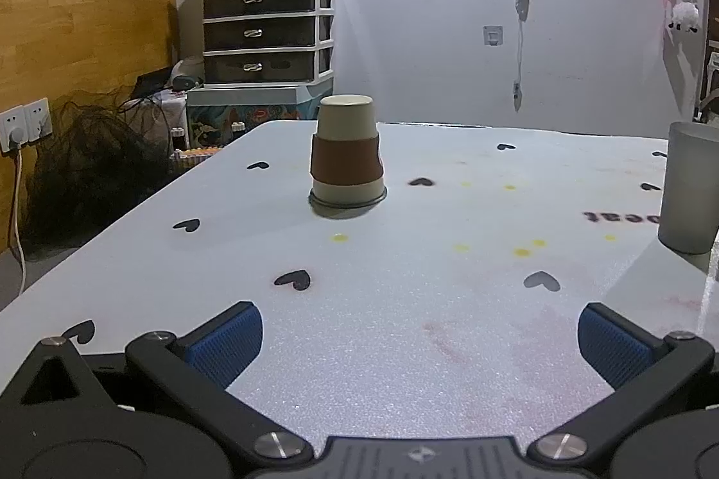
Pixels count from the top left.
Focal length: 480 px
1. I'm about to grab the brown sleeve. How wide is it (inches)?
Approximately 1.7 inches.
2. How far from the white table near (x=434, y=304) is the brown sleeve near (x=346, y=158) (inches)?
Around 7.7 inches.
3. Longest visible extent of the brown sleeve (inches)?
Somewhere around 2.7 inches.
